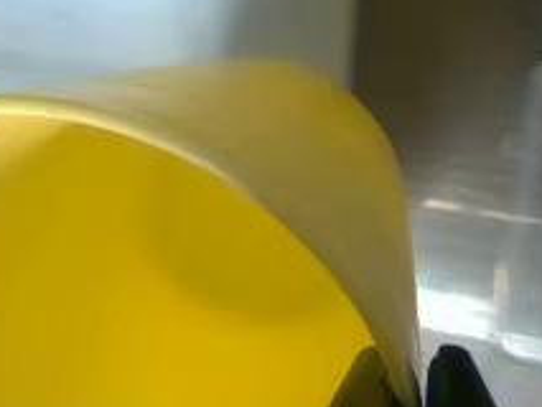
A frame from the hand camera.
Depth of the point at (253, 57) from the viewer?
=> 18.7 cm
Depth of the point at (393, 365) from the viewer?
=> 8.5 cm
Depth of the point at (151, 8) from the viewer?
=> 19.1 cm
